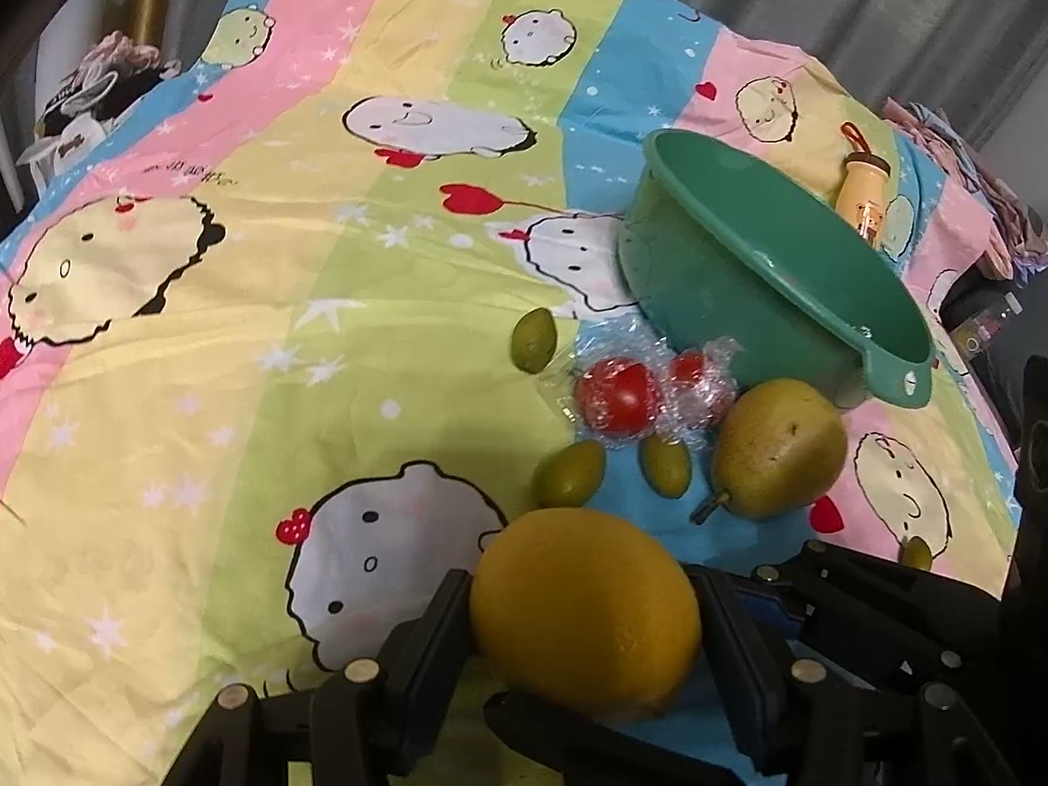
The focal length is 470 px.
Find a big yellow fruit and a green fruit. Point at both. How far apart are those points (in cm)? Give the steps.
Big yellow fruit: at (581, 608), depth: about 9.0 cm
Green fruit: at (568, 477), depth: about 15.6 cm
Gap across the image: about 2.5 cm
Depth gap = 15.6 - 9.0 = 6.6 cm
Straight-line distance = sqrt(gap across the image^2 + depth gap^2) = sqrt(2.5^2 + 6.6^2) = 7.1 cm
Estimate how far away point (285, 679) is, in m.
0.094
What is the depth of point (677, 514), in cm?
17.9
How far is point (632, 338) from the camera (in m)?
0.213
